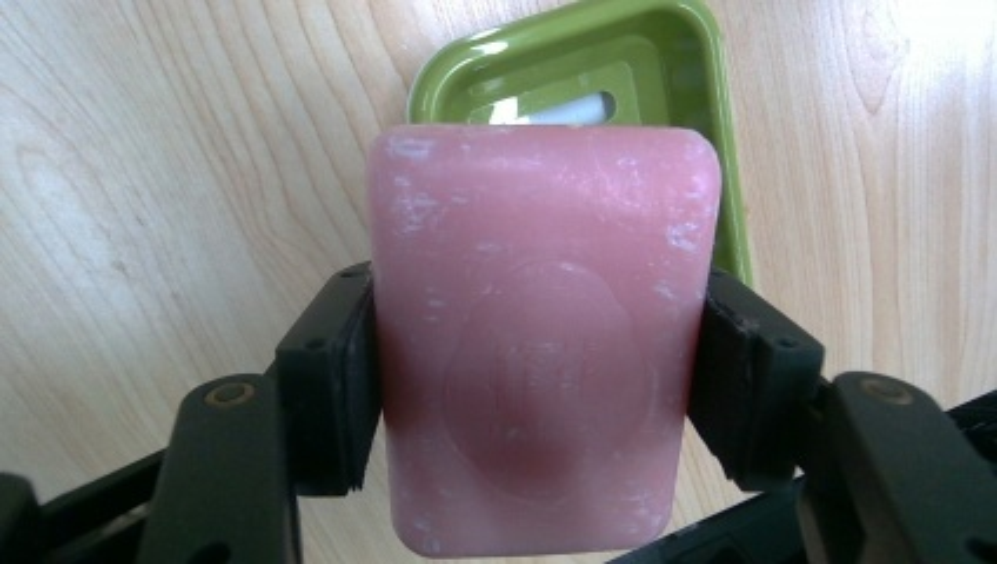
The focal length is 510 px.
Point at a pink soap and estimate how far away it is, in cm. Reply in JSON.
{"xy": [542, 224], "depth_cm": 7.2}
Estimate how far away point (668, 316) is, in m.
0.079
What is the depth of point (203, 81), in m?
0.154
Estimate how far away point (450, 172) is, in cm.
7.0
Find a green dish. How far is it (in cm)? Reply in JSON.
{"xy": [621, 50], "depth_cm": 16.3}
